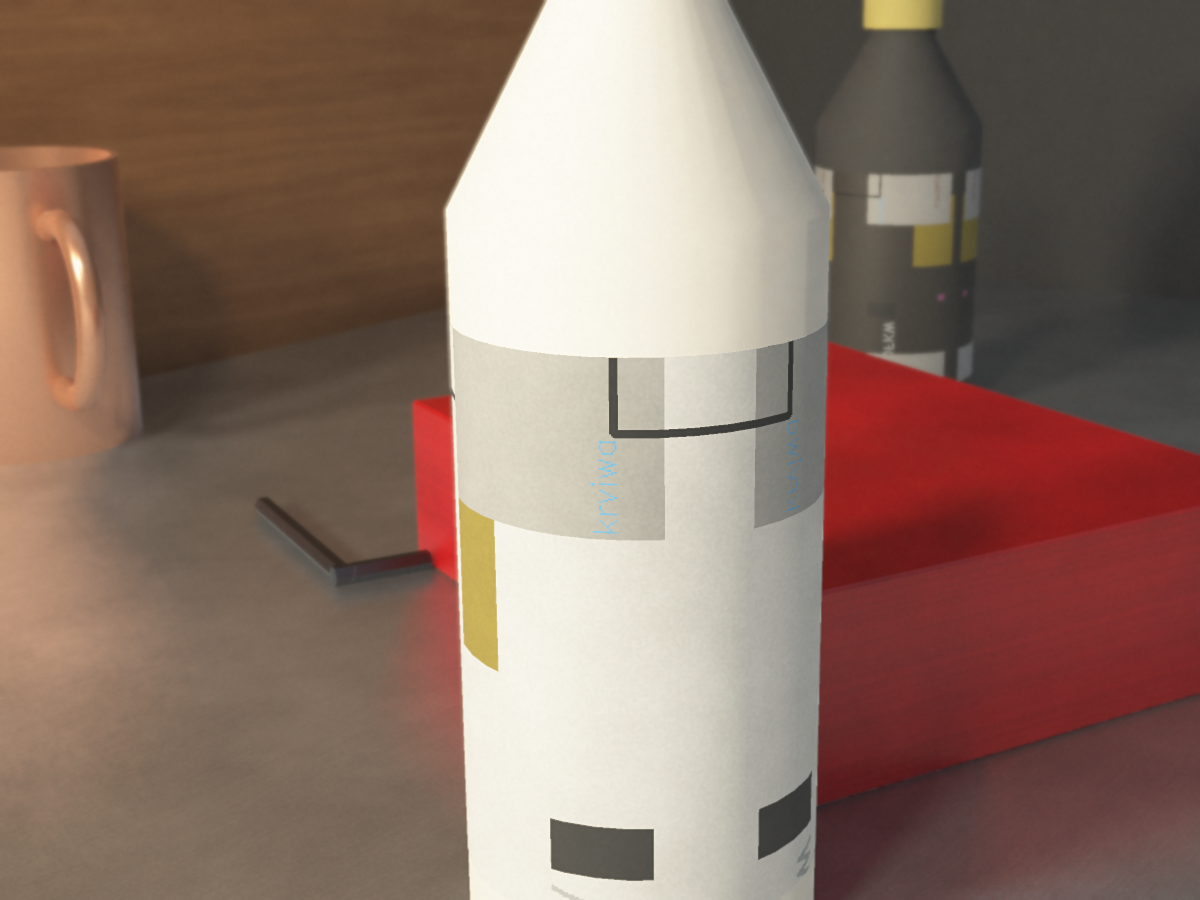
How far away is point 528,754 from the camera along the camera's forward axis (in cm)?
31.3

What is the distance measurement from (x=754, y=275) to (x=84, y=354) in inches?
15.65

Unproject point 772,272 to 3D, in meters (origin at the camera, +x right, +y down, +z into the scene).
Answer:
(0.028, -0.029, 0.291)

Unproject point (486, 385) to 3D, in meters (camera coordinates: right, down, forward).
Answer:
(-0.019, -0.011, 0.301)

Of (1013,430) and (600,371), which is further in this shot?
(1013,430)

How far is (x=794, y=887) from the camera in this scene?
0.330 meters

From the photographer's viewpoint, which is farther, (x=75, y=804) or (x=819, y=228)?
(x=75, y=804)

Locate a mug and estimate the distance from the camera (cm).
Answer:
(43, 309), 64.9 cm

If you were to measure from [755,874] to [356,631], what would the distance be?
0.662 ft

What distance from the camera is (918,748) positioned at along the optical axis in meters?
0.402

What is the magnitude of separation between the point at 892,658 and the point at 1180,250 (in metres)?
0.608

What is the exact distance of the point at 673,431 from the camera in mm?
290

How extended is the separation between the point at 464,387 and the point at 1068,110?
721 millimetres

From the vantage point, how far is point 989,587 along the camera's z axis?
40.1 centimetres

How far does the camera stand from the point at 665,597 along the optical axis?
298mm

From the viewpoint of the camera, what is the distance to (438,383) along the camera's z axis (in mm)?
775

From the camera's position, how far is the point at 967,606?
39.9cm

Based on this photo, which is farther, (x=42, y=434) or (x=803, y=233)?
(x=42, y=434)
